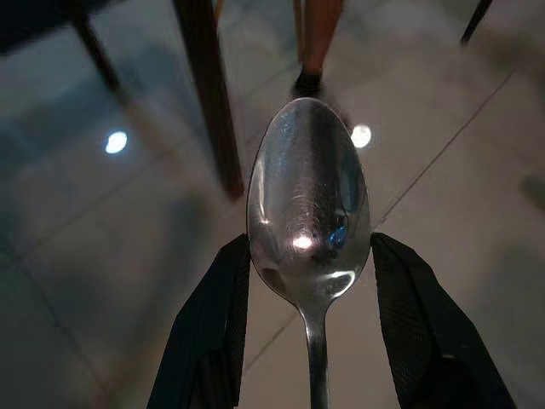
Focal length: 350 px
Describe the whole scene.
A shiny metal spoon is between two dark gripper fingers, above a glossy tiled floor. Bright spots of light reflect off the floor. Some dark furniture legs and part of a person's leg can be seen near the top.
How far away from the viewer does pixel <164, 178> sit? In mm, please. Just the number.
916
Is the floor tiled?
Yes, it is.
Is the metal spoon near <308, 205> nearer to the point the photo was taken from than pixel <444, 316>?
no
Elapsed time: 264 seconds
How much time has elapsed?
264 seconds have elapsed.
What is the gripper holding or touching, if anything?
A metal spoon.
